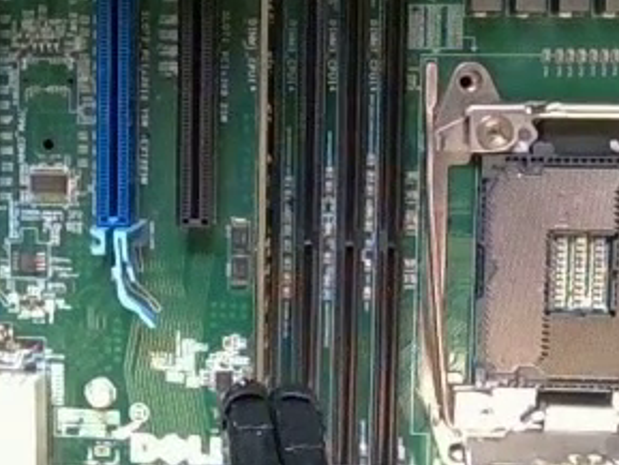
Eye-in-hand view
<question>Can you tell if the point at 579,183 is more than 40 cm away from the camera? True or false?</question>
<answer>false</answer>
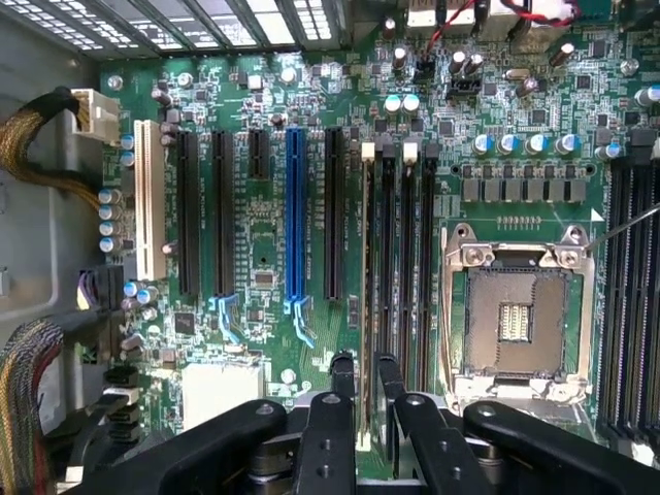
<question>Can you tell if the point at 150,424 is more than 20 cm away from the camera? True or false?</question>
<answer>true</answer>
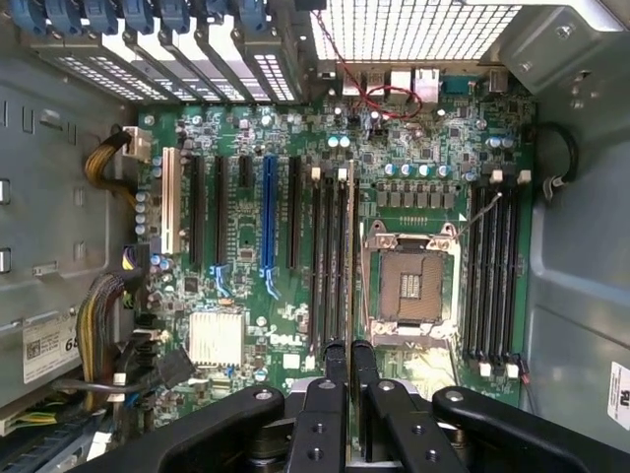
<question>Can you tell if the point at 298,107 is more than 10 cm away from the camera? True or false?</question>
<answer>true</answer>
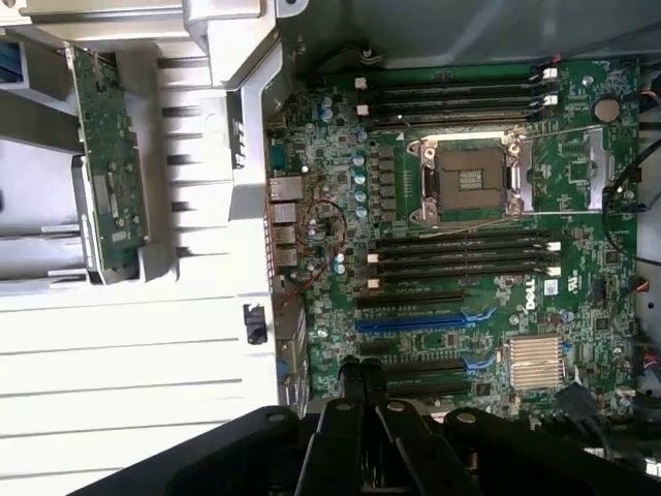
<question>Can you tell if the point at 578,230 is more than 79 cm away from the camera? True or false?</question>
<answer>false</answer>
